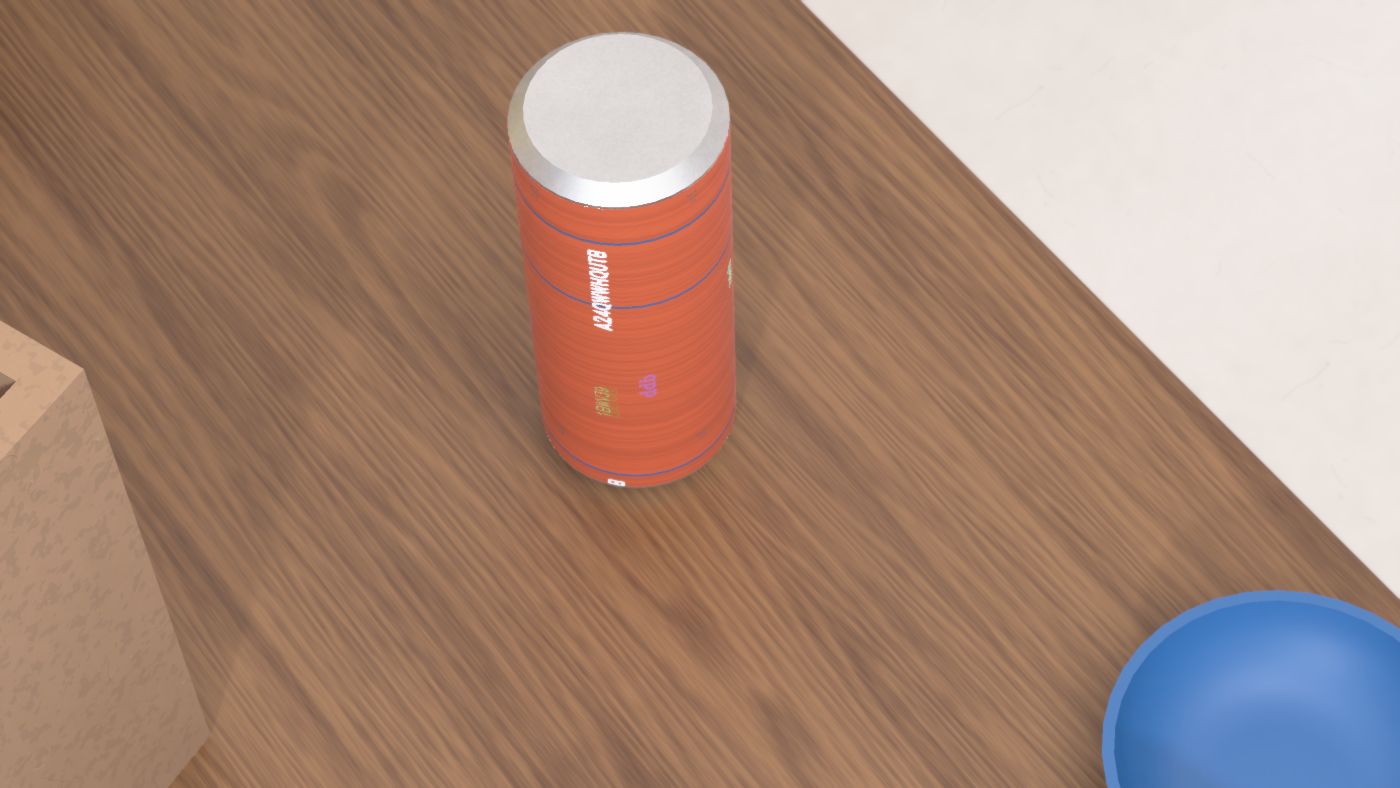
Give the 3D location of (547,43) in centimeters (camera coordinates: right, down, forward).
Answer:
(-4.5, -10.4, 90.4)

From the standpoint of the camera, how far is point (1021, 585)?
80.0 centimetres

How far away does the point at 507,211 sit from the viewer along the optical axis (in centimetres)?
87.1

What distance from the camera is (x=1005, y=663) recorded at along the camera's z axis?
787 millimetres

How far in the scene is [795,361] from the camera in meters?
0.84

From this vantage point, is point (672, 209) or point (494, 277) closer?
point (672, 209)

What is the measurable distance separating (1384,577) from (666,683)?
1.12 m

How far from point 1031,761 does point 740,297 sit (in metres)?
0.16

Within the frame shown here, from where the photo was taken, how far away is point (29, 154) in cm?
88.6

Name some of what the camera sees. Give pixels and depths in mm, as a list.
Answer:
- can (628, 254): 724 mm

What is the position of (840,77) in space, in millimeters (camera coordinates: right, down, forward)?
(41, -93, 895)

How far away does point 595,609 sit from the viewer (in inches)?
31.44

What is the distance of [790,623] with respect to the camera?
79.5 cm

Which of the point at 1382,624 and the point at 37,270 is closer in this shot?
the point at 1382,624

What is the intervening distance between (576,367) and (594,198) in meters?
0.07

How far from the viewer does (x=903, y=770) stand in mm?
771

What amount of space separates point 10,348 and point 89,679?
0.329 feet

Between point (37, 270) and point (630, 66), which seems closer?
point (630, 66)
